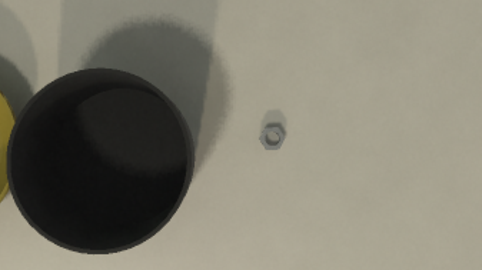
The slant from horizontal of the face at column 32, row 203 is 90 deg.
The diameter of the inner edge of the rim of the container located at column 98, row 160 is 8.3 cm.
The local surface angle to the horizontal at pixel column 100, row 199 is 0 deg.
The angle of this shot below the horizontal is 89 deg.
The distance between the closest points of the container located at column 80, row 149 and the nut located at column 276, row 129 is 3.8 cm.
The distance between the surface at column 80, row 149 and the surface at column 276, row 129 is 11.4 cm.
